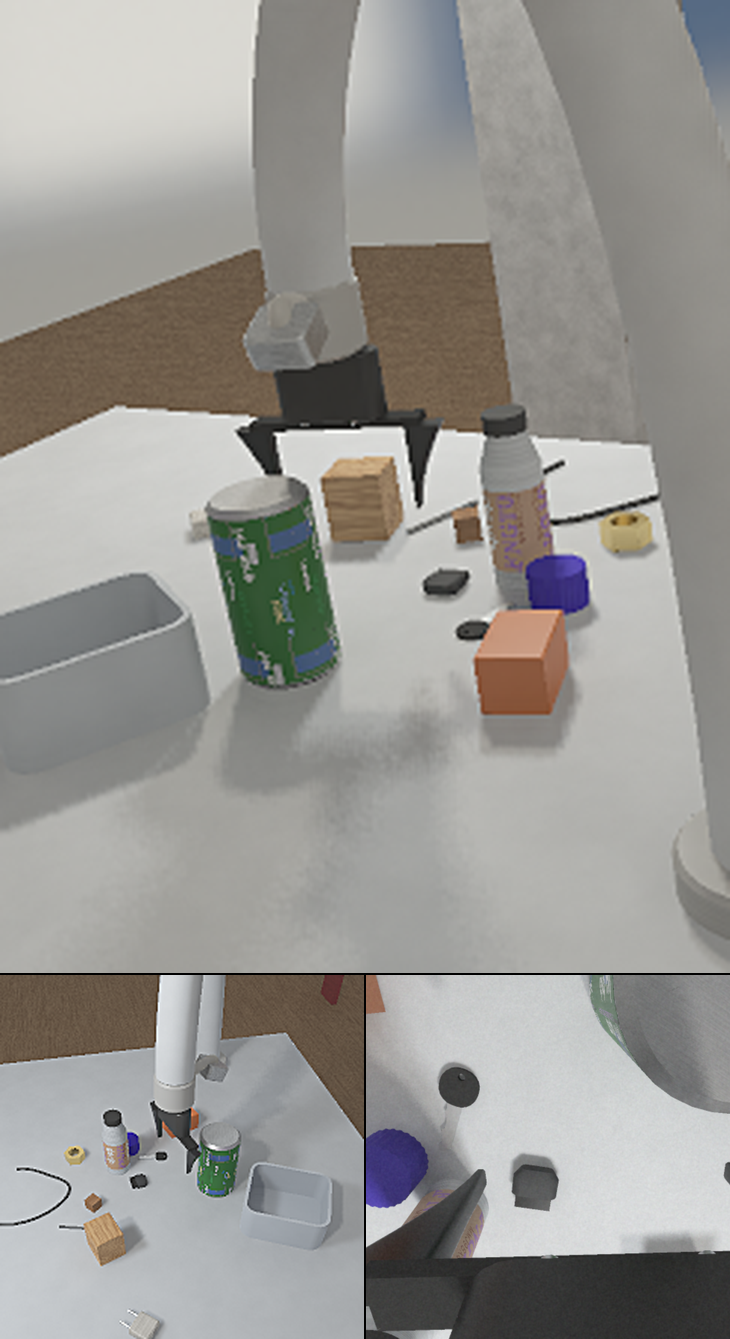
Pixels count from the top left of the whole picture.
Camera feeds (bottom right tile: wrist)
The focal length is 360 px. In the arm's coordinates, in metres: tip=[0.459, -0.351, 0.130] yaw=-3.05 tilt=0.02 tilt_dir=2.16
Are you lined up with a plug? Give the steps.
Plug: pixel (534, 1187)
Spot straight below the gripper: (592, 1110)
Error right in the picture ≈ -0.037 m
Error up in the picture ≈ -0.046 m
Picture right, in the arm's axes = (cos(yaw), sin(yaw)) = (cos(-3.05), sin(-3.05)) = (-0.996, -0.091)
Picture up, in the arm's axes = (-sin(yaw), cos(yaw)) = (0.091, -0.996)
Move = error right × picture right + error up × picture up = -0.037 × (-0.996, -0.091) + (-0.046) × (0.091, -0.996) = (0.033, 0.049) m
New position = tip + move = (0.459, -0.351) + (0.033, 0.049) = (0.492, -0.302) m
Distance to move = √(0.033² + 0.049²) = 0.059 m
Lined up (within 0.02 m)? 0.059 ≥ 0.02, so no
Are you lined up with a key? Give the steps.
Key: pixel (456, 1100)
Spot straight below the gripper: (592, 1110)
Error right in the picture ≈ -0.079 m
Error up in the picture ≈ 0.009 m
Picture right, in the arm's axes = (cos(yaw), sin(yaw)) = (cos(-3.05), sin(-3.05)) = (-0.996, -0.091)
Picture up, in the arm's axes = (-sin(yaw), cos(yaw)) = (0.091, -0.996)
Move = error right × picture right + error up × picture up = -0.079 × (-0.996, -0.091) + 0.009 × (0.091, -0.996) = (0.080, -0.002) m
New position = tip + move = (0.459, -0.351) + (0.080, -0.002) = (0.539, -0.353) m
Distance to move = √(0.080² + (-0.002)²) = 0.080 m
Lined up (within 0.02 m)? 0.080 ≥ 0.02, so no
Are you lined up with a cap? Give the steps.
Cap: pixel (383, 1168)
Spot straight below the gripper: (592, 1110)
Error right in the picture ≈ -0.119 m
Error up in the picture ≈ -0.022 m
Picture right, in the arm's axes = (cos(yaw), sin(yaw)) = (cos(-3.05), sin(-3.05)) = (-0.996, -0.091)
Picture up, in the arm's axes = (-sin(yaw), cos(yaw)) = (0.091, -0.996)
Move = error right × picture right + error up × picture up = -0.119 × (-0.996, -0.091) + (-0.022) × (0.091, -0.996) = (0.117, 0.033) m
New position = tip + move = (0.459, -0.351) + (0.117, 0.033) = (0.576, -0.318) m
Distance to move = √(0.117² + 0.033²) = 0.122 m
Lined up (within 0.02 m)? 0.122 ≥ 0.02, so no
